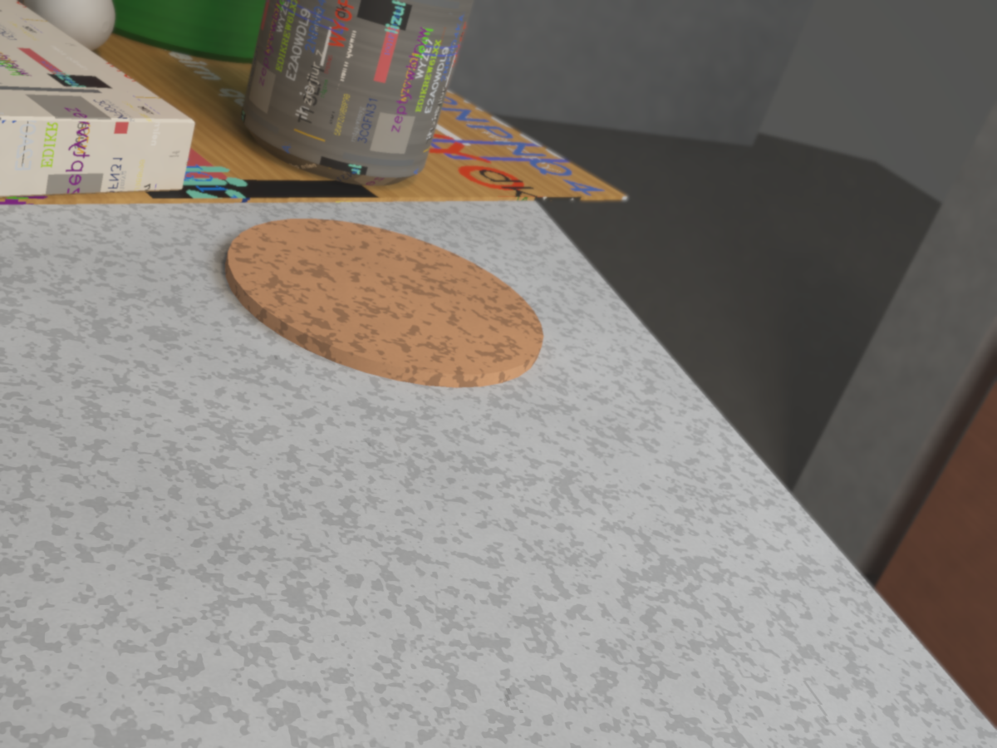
Q1. Estimate the distance between the camera and the coaster seen at (x=383, y=302).
(A) 75 mm (B) 314 mm (C) 154 mm
A1. B

Q2. What's the depth of the surface at (x=370, y=129) in this frame?
(A) 386 mm (B) 634 mm
A2. A

Q3. farther from camera: the surface at (x=814, y=154) than the surface at (x=356, y=14)?
(A) No (B) Yes
A3. B

Q4. If you stretched a string from the coaster seen at (x=383, y=302) straight to the surface at (x=814, y=154), how long would it be?
(A) 3875 mm (B) 6039 mm (C) 1595 mm (D) 2486 mm
A4. B

Q5. How far does the surface at (x=372, y=68) lie from the point of view of this shot?
(A) 602 mm (B) 375 mm (C) 234 mm (D) 967 mm
A5. B

Q6. Are the camera and the surface at (x=139, y=32) more than 680 mm apart?
(A) No (B) Yes
A6. A

